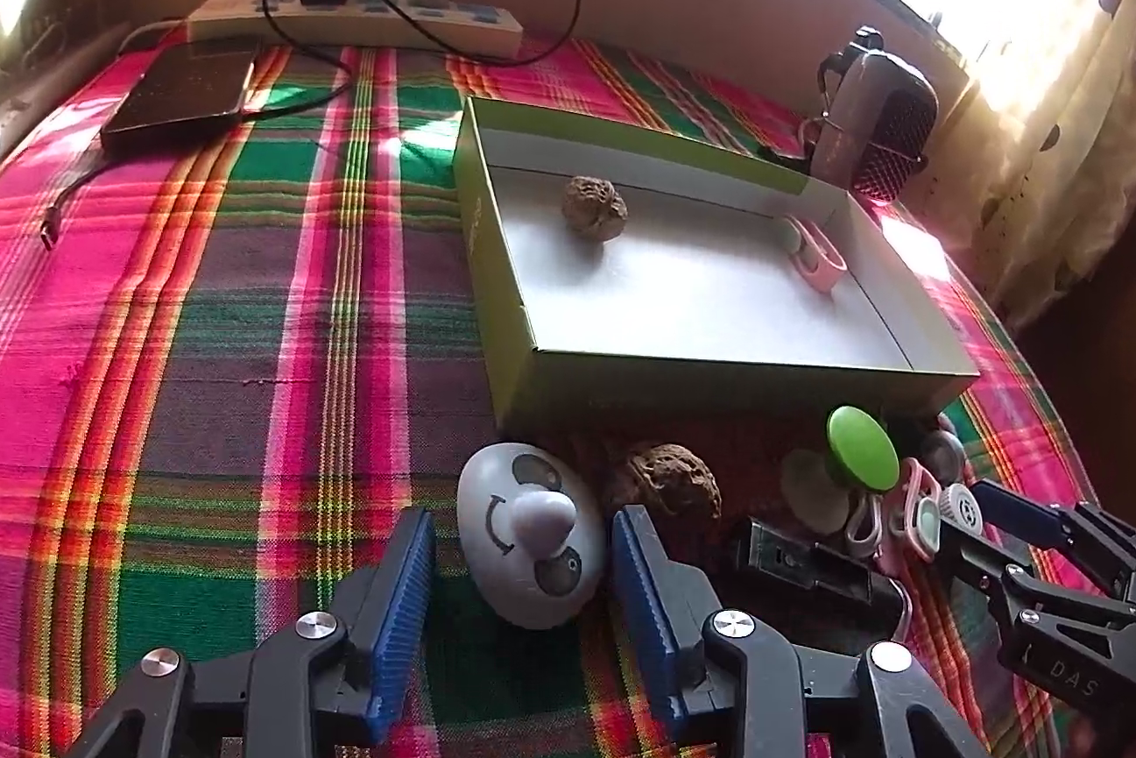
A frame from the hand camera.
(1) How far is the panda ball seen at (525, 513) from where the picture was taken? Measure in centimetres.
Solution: ~11.0 centimetres.
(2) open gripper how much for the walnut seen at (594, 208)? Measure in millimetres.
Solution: ~26 millimetres.
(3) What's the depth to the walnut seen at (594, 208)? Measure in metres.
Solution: ~0.203 metres.
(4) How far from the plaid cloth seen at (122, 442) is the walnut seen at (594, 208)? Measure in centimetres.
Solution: ~18.3 centimetres.
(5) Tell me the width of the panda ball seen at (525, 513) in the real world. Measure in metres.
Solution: ~0.033 metres.
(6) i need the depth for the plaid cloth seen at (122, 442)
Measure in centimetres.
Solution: ~11.8 centimetres.
